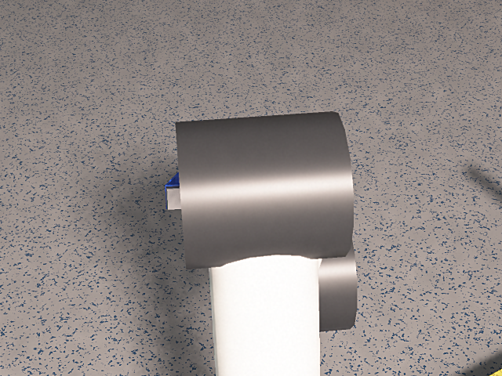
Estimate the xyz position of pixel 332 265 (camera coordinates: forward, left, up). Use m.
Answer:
(0.480, -0.045, -0.043)

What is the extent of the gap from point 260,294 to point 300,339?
35 mm

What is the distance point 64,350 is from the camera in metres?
0.879

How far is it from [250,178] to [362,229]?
2.176 ft

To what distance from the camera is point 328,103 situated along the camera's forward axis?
131.3 cm

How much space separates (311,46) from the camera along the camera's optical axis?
148.9 centimetres

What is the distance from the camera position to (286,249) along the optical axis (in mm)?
408

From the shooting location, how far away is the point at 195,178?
0.392m

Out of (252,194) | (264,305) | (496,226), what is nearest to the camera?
(252,194)

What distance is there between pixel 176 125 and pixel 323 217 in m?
0.081

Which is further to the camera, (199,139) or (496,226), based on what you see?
(496,226)

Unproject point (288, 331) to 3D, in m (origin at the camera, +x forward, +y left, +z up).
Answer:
(0.429, -0.018, -0.070)

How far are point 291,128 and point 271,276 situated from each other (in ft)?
0.233

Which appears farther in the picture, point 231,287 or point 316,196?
point 231,287

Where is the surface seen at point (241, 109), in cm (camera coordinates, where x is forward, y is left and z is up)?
(130.4, 1.5, 11.7)

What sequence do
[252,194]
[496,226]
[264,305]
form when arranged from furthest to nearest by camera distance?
[496,226]
[264,305]
[252,194]

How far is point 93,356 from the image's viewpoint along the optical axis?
87.0 cm

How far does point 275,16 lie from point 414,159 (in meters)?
0.543

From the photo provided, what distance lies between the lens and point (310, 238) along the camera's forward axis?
40.5 cm

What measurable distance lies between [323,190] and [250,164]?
3.5 cm

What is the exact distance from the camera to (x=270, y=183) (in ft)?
1.292

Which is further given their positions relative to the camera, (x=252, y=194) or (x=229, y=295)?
(x=229, y=295)

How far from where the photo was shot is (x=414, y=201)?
1089 mm
